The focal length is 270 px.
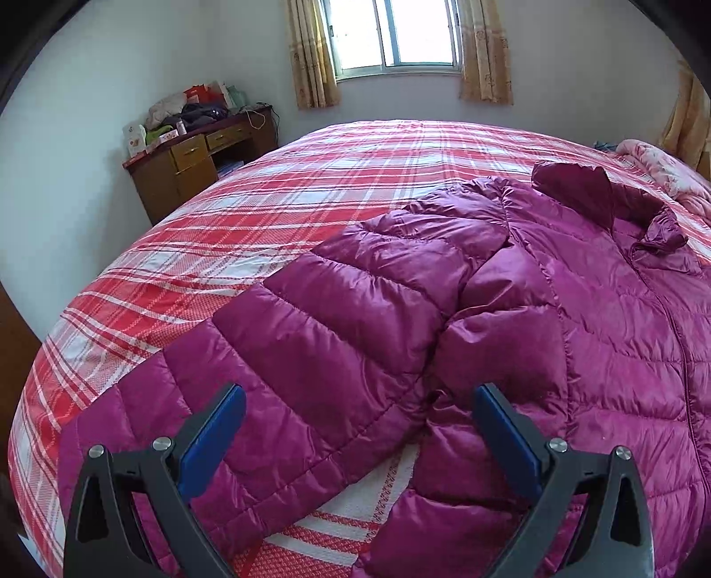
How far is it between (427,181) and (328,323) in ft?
0.98

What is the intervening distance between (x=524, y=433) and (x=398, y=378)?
0.218ft

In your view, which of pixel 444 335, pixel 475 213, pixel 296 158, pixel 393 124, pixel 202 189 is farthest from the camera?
pixel 202 189

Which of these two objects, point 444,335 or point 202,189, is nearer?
point 444,335

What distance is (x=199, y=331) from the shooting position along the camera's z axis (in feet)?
0.54

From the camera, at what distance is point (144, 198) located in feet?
4.37

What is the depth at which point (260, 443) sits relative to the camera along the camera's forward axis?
0.370 ft

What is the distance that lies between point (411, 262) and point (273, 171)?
467 mm

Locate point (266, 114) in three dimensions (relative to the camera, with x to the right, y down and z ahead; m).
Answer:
(-0.719, -1.517, 1.702)

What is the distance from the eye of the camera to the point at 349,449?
112mm

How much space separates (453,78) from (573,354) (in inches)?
80.03

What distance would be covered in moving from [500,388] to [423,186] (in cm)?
30.8

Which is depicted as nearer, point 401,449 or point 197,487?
point 197,487

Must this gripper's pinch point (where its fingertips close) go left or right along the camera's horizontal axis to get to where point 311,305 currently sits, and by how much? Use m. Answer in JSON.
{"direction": "left", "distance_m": 0.027}

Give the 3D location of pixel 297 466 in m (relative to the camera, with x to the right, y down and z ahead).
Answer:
(-0.027, 0.071, 0.107)

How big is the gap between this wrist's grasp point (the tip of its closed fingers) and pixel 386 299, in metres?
0.05

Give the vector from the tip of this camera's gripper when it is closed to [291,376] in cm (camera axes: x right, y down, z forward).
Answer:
(-3.3, 0.0, 0.3)

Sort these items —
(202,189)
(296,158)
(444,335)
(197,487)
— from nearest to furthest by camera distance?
1. (197,487)
2. (444,335)
3. (296,158)
4. (202,189)

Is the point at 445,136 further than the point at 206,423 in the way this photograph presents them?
Yes

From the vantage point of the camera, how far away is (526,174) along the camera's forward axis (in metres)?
0.37

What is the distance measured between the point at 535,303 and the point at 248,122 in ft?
7.13

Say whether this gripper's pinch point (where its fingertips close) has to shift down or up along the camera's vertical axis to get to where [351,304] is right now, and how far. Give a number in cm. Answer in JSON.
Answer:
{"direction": "up", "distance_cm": 3.6}

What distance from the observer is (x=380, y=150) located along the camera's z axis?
20.94 inches

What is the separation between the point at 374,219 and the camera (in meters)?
0.23

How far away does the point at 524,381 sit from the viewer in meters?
0.10

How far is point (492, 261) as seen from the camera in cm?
15.1

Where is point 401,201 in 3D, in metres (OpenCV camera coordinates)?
(0.054, -0.127, 0.314)
